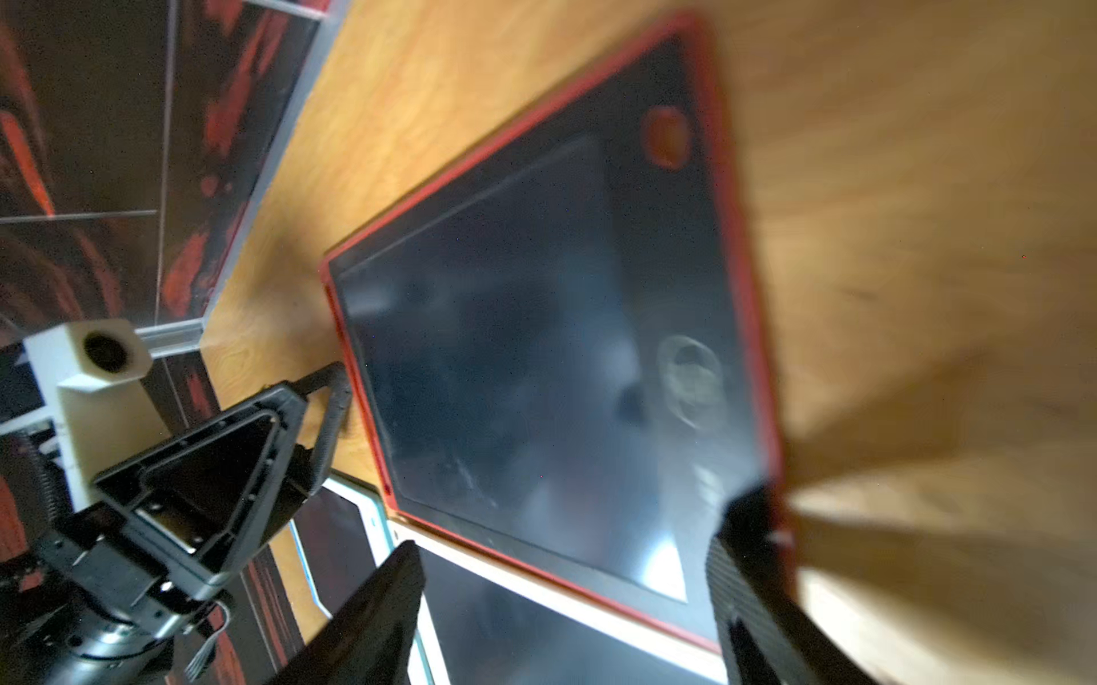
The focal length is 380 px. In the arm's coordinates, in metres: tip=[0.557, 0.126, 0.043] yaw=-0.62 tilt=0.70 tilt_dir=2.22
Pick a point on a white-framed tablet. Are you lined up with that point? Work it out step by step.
White-framed tablet: pixel (340, 531)
Going straight down, the gripper lands at: (608, 500)
Error right in the image ≈ -0.248 m
Error up in the image ≈ -0.150 m
Image right, in the arm's axes = (cos(yaw), sin(yaw)) = (cos(-0.62), sin(-0.62)) = (0.814, -0.581)
Image up, in the arm's axes = (-sin(yaw), cos(yaw)) = (0.581, 0.814)
Move = error right * image right + error up * image up = -0.248 * (0.814, -0.581) + (-0.150) * (0.581, 0.814) = (-0.289, 0.022) m
New position = tip + move = (0.557, 0.126) + (-0.289, 0.022) = (0.268, 0.148) m
Length of the move = sqrt((-0.289)^2 + 0.022^2) = 0.290 m
Lined up (within 0.02 m)? 0.290 >= 0.02, so no
